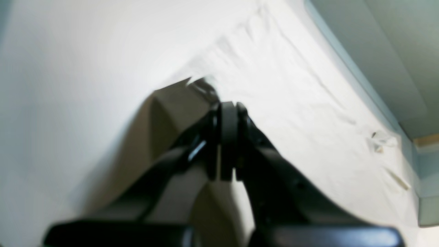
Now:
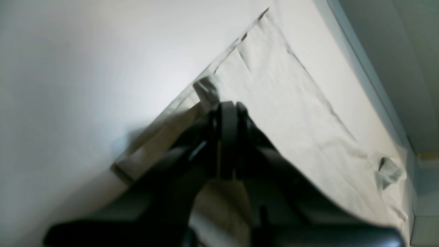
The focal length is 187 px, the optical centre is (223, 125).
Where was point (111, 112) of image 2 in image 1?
[152, 82]
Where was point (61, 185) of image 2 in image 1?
[124, 125]
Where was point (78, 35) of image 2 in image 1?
[128, 33]
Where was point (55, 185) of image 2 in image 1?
[120, 124]
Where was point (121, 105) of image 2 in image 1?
[158, 78]
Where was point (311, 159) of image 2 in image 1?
[306, 127]
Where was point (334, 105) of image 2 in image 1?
[323, 87]
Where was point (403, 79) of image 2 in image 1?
[387, 65]
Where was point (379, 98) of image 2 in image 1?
[368, 84]
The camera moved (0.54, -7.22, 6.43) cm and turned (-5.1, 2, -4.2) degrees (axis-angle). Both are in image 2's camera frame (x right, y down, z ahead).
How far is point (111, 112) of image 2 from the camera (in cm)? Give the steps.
Match in image 1: (152, 82)
Lens distortion: small
With the camera's turn undone = (152, 82) rotated by (5.1, -2, 4.2) degrees = (147, 58)
Parallax in y = 58 − 112 = -54 px
Pixels from centre = 58 − 125 = -67 px
Depth = (focal length × move down − pixels from centre × move ahead) / parallax = (187 × (-7.22) − (-67) × 6.43) / (-54) = (-1350.14 − (-430.81)) / (-54) = -919.33 / (-54) = 17.0 cm
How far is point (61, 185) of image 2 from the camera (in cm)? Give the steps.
Match in image 1: (124, 125)
Lens distortion: small
With the camera's turn undone = (124, 125) rotated by (5.1, -2, 4.2) degrees = (116, 100)
Parallax in y = 100 − 185 = -85 px
Pixels from centre = 100 − 125 = -25 px
Depth = (focal length × move down − pixels from centre × move ahead) / parallax = (187 × (-7.22) − (-25) × 6.43) / (-85) = (-1350.14 − (-160.75)) / (-85) = -1189.39 / (-85) = 14.0 cm
